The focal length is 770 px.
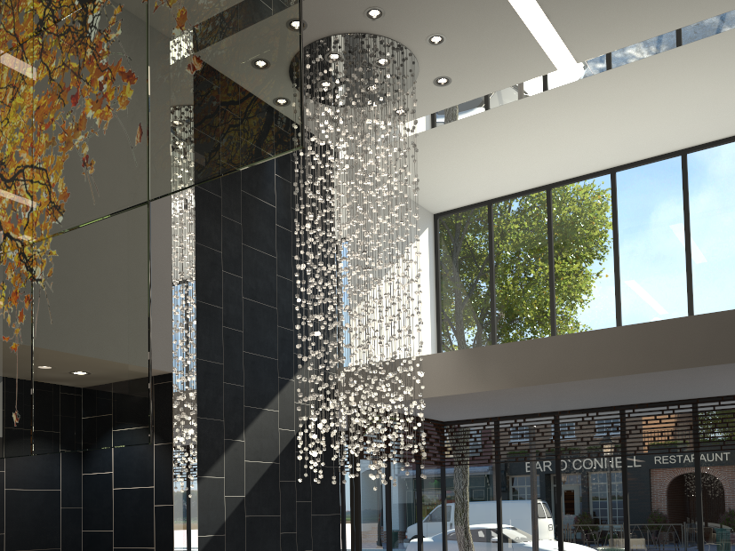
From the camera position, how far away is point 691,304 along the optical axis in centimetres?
972

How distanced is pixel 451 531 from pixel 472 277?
3.71 meters

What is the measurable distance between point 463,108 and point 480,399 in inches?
127

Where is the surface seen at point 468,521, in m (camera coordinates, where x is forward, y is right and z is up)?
(10.53, 1.47, -3.45)

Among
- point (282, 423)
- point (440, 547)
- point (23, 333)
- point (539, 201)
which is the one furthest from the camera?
point (539, 201)

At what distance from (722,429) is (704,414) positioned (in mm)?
272

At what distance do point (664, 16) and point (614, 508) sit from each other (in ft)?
18.0

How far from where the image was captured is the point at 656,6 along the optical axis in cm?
769

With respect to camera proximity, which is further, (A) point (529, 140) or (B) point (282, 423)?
(A) point (529, 140)

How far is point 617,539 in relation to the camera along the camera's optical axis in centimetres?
939

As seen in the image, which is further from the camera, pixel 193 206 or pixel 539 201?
pixel 539 201

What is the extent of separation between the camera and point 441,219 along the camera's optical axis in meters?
12.0

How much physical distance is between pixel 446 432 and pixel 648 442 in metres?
2.82

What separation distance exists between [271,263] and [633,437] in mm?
5006

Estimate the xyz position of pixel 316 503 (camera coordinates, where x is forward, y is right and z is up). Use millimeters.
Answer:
(8342, -571, -2525)

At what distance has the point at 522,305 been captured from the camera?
1097 cm

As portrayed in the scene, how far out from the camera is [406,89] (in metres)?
8.82

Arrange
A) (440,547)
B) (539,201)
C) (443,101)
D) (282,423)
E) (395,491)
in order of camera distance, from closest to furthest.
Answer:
(282,423)
(443,101)
(395,491)
(440,547)
(539,201)

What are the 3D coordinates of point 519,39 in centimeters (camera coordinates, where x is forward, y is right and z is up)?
(808, 143, 215)

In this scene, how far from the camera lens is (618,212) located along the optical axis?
10.6 m

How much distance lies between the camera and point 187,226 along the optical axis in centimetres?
755

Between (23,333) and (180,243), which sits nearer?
(23,333)

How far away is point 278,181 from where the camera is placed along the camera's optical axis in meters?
8.92
